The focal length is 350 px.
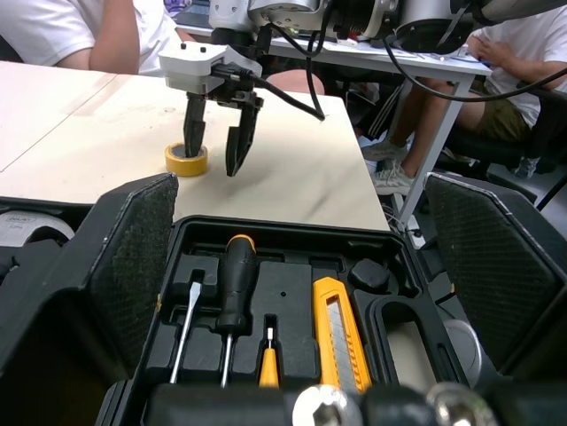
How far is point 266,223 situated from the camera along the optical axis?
0.284m

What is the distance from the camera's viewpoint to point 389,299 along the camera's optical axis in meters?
0.242

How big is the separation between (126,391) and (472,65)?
3.951 ft

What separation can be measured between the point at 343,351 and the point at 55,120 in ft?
1.598

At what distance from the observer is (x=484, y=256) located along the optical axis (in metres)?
0.072

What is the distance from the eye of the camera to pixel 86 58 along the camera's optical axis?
2.578 ft

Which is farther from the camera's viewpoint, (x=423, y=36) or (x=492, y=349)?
(x=423, y=36)

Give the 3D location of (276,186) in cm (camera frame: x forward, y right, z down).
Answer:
(40.2, -0.8, -3.0)

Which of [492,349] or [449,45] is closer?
[492,349]

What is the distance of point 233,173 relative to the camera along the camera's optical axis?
0.372 meters

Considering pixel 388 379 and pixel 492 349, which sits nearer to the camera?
pixel 492 349

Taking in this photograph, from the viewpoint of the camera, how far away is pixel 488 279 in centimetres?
7.1

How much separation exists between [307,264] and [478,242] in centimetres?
20.1

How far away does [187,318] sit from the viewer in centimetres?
22.3

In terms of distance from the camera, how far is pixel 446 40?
321 millimetres

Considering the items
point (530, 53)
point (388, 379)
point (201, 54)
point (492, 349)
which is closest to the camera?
point (492, 349)

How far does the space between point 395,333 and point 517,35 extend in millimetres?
1378

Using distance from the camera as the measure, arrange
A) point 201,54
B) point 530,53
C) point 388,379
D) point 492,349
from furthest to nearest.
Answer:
point 530,53, point 201,54, point 388,379, point 492,349

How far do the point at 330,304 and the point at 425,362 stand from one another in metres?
0.076

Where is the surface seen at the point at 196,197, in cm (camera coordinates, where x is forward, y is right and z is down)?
(36.1, -9.1, -1.6)

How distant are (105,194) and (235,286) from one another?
0.176 metres

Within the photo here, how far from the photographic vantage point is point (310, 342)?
0.217m

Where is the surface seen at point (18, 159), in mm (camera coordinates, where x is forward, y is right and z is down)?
(391, -302, -61)
